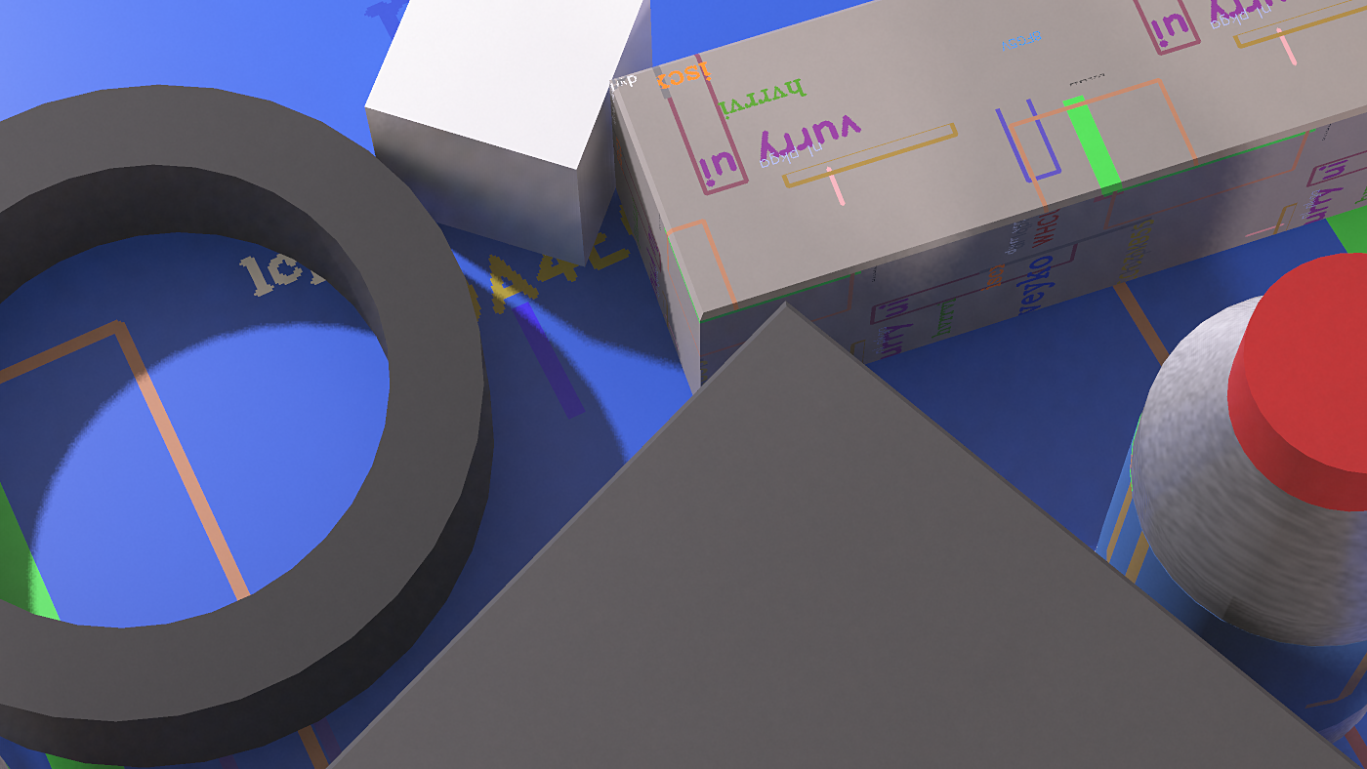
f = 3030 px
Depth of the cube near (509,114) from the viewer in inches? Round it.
18 inches
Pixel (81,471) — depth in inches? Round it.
19 inches
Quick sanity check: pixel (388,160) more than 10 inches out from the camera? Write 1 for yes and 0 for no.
1
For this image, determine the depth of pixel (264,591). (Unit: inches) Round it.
18 inches
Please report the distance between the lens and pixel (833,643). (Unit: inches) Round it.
15 inches
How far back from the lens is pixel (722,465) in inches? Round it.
15 inches
